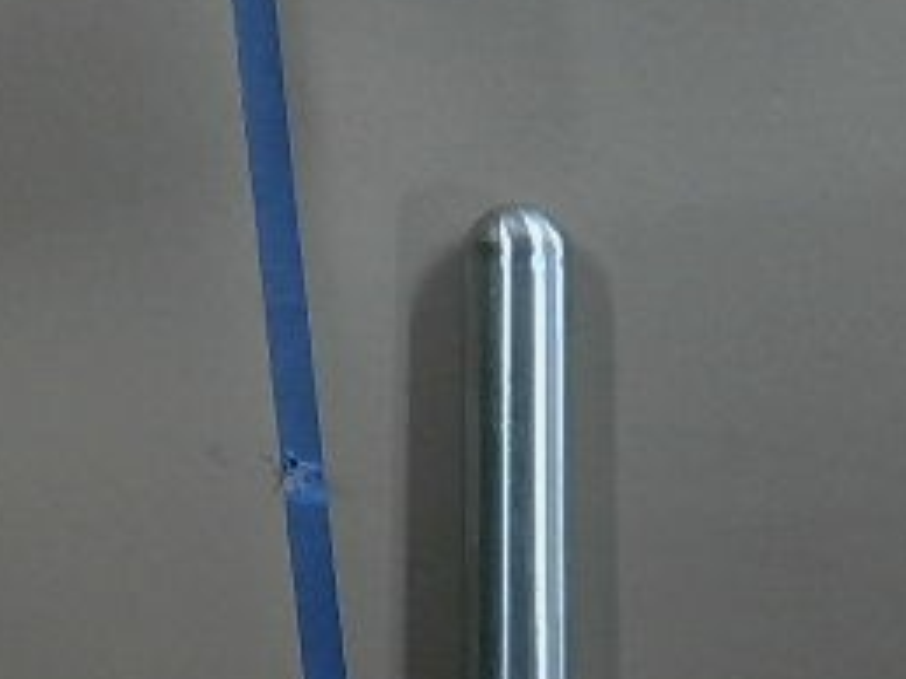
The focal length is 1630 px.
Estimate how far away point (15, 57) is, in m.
0.37
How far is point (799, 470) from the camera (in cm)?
37.9
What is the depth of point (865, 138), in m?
0.38
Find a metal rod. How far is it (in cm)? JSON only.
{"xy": [515, 264], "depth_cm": 35.7}
